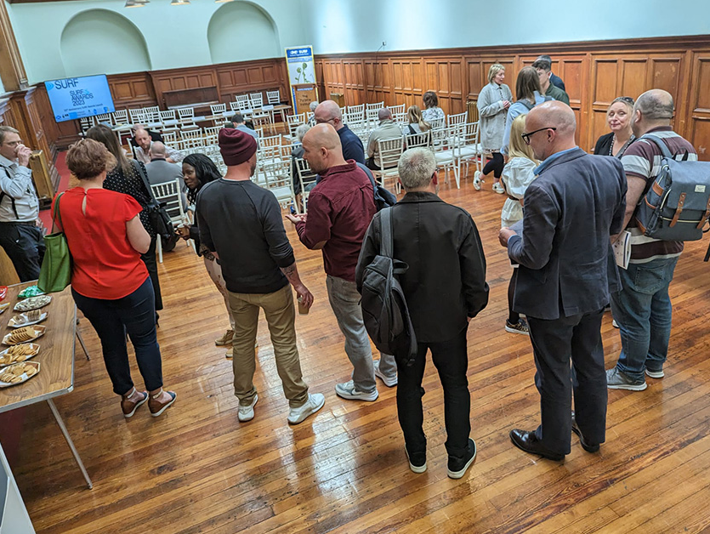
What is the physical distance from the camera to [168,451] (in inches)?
109

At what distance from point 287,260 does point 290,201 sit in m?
4.18

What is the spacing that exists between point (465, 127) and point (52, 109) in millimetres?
11918

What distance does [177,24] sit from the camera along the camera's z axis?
14.9 m

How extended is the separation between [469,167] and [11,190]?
6.45 metres

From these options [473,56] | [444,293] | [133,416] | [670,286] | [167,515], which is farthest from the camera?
[473,56]

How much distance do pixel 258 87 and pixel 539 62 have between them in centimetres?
1338

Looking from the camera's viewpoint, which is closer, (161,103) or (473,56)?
(473,56)

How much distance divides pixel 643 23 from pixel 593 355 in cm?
541

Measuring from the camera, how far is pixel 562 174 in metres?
1.90

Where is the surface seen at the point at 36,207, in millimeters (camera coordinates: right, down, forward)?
(-2485, -463, 3964)

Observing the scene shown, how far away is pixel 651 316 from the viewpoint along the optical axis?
9.02 ft

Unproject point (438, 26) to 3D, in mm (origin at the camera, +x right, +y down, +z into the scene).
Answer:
(1641, -4723, 9719)

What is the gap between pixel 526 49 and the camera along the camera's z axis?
298 inches

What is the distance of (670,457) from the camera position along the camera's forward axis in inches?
93.6

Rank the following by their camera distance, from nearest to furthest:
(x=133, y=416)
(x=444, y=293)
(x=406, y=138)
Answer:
(x=444, y=293) < (x=133, y=416) < (x=406, y=138)

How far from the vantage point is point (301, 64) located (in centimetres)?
1368

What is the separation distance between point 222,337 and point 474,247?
8.21 feet

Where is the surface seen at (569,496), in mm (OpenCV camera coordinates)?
(953, 1017, 2229)

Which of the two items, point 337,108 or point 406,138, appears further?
point 406,138

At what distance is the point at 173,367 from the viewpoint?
3568 mm

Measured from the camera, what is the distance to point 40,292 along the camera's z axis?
3.20 m

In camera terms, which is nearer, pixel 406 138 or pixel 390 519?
pixel 390 519
